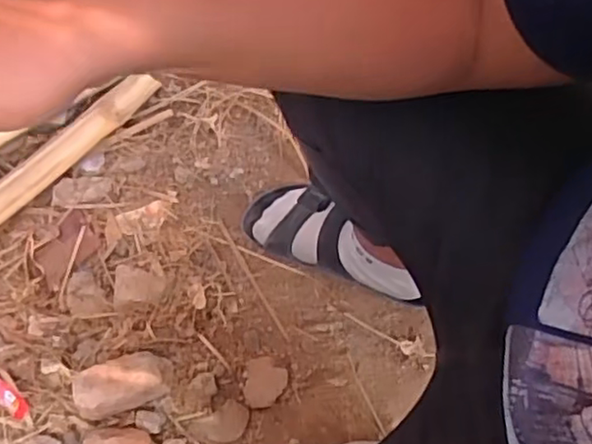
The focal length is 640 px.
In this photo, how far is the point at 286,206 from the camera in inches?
33.86

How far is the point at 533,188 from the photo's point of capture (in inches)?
18.50

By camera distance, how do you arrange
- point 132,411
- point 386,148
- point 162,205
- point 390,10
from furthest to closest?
point 162,205 → point 132,411 → point 386,148 → point 390,10

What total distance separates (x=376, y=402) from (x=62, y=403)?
15.07 inches

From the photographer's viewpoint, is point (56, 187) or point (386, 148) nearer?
point (386, 148)

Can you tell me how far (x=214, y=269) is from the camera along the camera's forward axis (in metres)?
0.836

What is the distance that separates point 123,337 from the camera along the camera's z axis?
77.9cm

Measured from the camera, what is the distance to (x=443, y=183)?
491mm

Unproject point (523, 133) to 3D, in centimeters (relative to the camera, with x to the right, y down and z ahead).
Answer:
(17.0, -6.6, 47.3)

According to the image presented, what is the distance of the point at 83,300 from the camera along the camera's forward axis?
795 mm

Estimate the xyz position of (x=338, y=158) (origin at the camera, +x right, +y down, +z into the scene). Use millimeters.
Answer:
(33, -50, 499)

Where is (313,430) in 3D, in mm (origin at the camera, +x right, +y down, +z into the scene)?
(22, 258, 790)

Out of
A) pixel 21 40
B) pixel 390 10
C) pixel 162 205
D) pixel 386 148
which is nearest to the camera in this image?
pixel 21 40

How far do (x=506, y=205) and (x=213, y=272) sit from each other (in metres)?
0.454

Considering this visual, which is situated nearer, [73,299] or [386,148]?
[386,148]

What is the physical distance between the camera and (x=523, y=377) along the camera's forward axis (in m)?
0.365

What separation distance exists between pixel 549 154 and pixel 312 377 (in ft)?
1.476

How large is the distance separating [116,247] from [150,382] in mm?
186

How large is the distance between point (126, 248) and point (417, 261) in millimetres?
449

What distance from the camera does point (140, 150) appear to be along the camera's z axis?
880 mm

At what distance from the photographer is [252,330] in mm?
820

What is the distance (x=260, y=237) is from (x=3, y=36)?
56.0 centimetres
